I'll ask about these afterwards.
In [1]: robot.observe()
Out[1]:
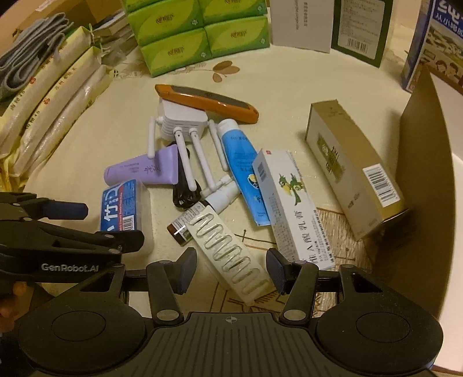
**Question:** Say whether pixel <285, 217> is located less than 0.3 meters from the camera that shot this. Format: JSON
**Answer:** {"value": true}

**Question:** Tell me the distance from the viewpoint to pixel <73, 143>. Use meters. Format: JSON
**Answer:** {"value_m": 0.34}

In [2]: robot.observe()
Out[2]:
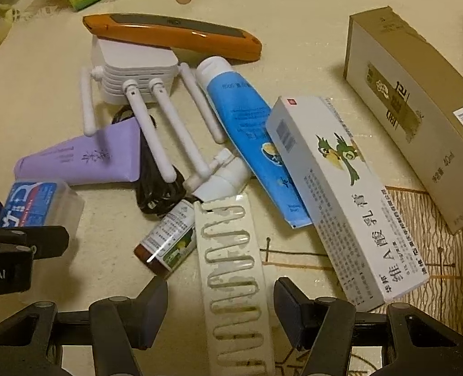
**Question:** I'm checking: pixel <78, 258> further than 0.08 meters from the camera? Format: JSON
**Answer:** {"value": true}

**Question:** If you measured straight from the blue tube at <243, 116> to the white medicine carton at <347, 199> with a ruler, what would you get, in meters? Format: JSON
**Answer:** {"value_m": 0.09}

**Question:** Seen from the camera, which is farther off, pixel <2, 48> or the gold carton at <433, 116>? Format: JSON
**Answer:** {"value": "pixel <2, 48>"}

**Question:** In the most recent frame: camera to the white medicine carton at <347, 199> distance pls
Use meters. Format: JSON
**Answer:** {"value_m": 0.16}

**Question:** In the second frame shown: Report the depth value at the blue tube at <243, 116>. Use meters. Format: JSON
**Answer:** {"value_m": 0.21}

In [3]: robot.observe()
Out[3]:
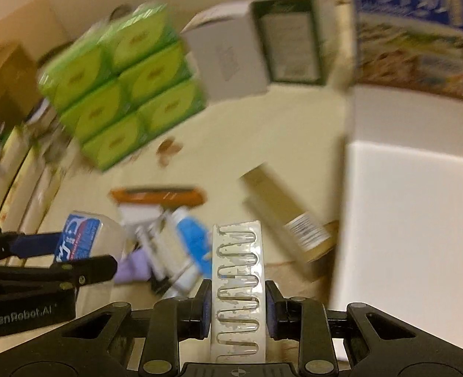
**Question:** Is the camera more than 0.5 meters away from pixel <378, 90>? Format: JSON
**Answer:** {"value": false}

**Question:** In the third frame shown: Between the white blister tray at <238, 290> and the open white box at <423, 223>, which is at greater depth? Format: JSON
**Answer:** {"value": "open white box"}

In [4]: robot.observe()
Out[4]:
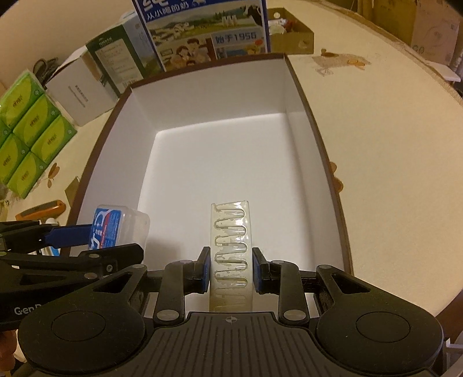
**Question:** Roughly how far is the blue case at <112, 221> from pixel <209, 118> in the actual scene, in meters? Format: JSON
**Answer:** {"value_m": 0.27}

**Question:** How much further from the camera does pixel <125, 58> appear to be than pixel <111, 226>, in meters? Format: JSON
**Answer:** {"value_m": 0.23}

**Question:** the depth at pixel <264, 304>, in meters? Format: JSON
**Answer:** {"value_m": 0.20}

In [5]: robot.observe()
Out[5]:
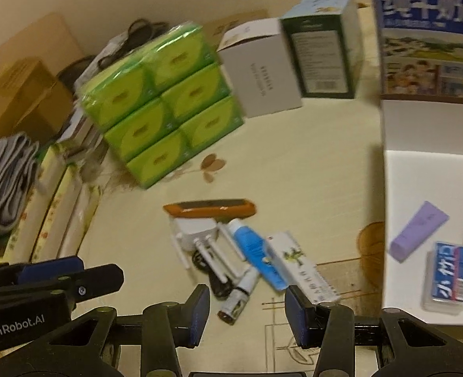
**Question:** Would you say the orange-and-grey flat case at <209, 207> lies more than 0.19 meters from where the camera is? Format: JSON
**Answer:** {"value": true}

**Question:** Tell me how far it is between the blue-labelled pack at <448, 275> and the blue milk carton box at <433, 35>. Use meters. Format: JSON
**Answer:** {"value_m": 0.40}

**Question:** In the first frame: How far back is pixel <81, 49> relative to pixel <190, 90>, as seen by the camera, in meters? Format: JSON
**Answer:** {"value_m": 0.06}

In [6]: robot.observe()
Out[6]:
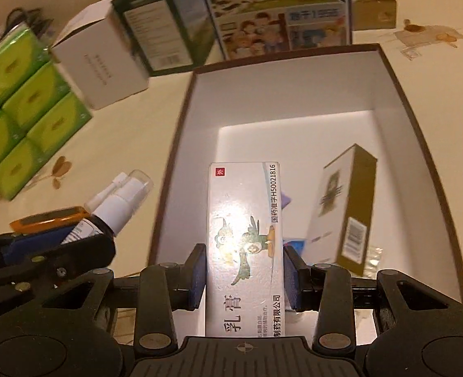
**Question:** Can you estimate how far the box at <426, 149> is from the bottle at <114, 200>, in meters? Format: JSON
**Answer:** {"value_m": 0.26}

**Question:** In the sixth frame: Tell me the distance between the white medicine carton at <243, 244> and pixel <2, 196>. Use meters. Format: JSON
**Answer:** {"value_m": 0.68}

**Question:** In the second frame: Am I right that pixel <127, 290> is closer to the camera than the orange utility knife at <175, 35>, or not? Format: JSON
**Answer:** {"value": true}

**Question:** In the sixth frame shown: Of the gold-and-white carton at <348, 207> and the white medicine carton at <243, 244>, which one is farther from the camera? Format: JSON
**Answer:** {"value": "gold-and-white carton"}

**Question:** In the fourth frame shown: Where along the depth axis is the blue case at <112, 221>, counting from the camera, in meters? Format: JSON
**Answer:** {"value_m": 0.15}

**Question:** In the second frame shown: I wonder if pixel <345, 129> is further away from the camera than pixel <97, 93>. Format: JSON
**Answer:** {"value": false}

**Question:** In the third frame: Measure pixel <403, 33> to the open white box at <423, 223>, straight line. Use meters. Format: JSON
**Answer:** {"value_m": 0.31}

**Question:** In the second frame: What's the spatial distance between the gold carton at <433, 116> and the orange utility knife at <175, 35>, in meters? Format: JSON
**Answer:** {"value_m": 0.19}

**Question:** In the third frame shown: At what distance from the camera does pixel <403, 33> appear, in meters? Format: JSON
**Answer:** {"value_m": 0.34}

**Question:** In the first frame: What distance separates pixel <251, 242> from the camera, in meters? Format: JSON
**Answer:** {"value_m": 0.21}

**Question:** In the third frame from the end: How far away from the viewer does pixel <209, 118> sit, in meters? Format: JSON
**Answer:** {"value_m": 0.36}

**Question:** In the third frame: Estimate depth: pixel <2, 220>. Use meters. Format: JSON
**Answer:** {"value_m": 0.42}

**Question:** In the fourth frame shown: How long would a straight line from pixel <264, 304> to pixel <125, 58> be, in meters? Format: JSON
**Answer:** {"value_m": 0.55}

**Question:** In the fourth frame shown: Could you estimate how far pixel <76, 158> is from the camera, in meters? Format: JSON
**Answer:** {"value_m": 0.42}

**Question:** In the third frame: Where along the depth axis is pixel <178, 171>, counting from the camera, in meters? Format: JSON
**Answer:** {"value_m": 0.48}

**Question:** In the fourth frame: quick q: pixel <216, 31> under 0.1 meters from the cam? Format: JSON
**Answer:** {"value": false}

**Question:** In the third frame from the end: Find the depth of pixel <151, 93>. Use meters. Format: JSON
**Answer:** {"value_m": 0.30}

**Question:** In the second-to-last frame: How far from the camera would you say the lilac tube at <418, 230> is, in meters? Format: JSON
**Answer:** {"value_m": 0.33}

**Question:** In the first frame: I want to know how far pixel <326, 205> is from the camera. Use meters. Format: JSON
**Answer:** {"value_m": 0.22}

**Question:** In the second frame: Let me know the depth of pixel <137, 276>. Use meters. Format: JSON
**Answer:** {"value_m": 0.20}

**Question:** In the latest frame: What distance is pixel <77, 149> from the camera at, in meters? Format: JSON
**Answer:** {"value_m": 0.56}

